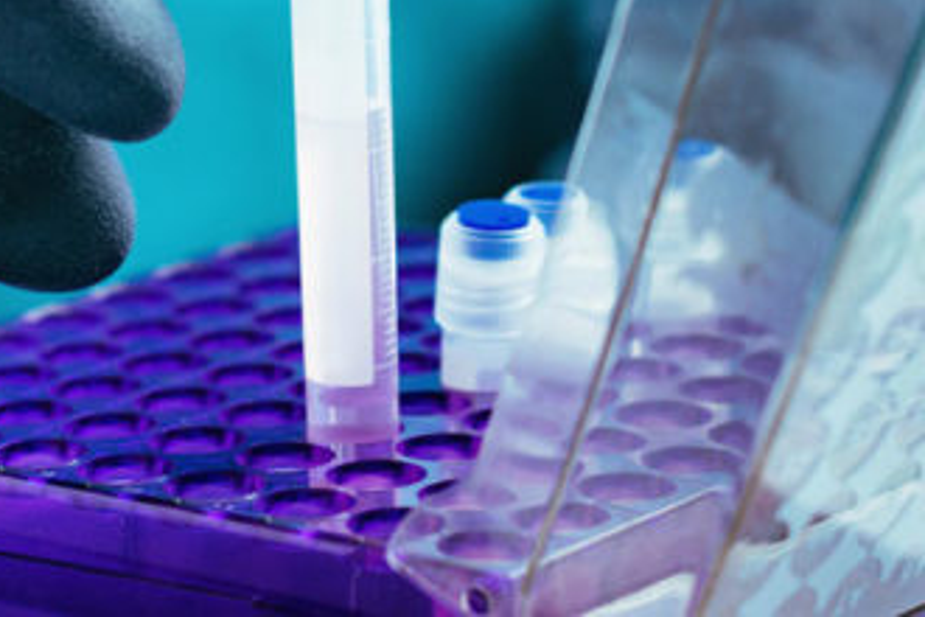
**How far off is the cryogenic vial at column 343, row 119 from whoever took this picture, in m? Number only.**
0.383

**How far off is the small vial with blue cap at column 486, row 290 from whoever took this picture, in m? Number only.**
0.389

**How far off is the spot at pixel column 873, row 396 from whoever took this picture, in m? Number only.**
0.329

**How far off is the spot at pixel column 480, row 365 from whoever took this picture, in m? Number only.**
0.393

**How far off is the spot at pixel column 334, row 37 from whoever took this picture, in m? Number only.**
0.383

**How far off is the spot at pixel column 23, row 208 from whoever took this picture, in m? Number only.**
0.352

